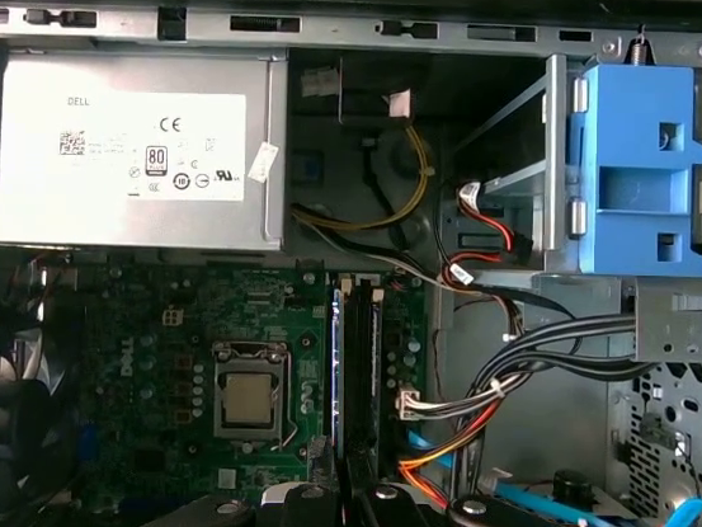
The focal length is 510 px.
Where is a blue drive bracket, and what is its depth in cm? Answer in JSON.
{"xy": [635, 150], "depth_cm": 19.0}
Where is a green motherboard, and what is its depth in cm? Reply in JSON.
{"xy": [206, 368], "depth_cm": 33.9}
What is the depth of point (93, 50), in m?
0.199
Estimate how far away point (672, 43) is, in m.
0.195
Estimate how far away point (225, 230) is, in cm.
20.1
